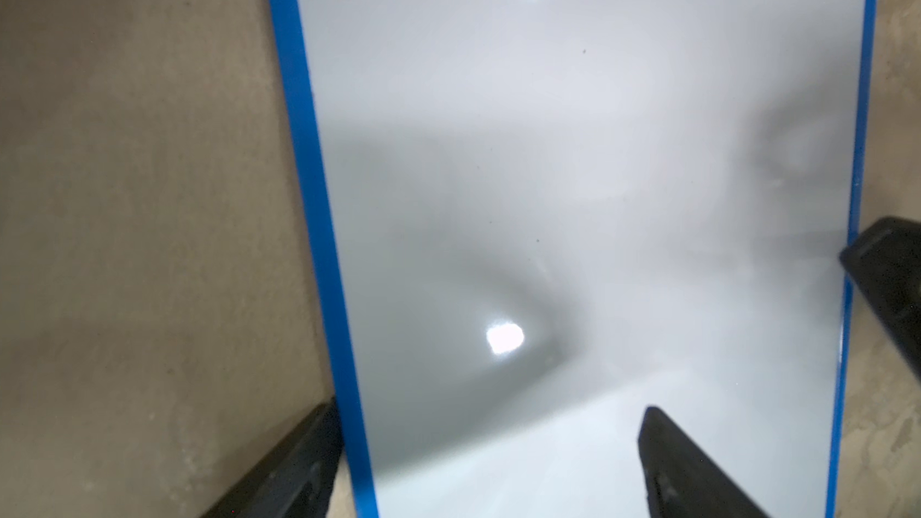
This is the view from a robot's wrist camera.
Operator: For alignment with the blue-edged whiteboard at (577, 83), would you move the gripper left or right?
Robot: Should be right.
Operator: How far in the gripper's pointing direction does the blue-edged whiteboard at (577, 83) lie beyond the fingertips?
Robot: Around 43 mm to go.
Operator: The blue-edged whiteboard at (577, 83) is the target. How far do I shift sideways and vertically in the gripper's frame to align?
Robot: It's 23 mm right and 74 mm up in the gripper's frame.
